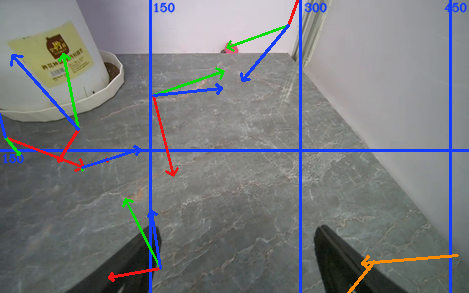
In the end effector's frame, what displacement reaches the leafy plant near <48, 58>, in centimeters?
left 21.1 cm / up 8.4 cm / forward 13.8 cm
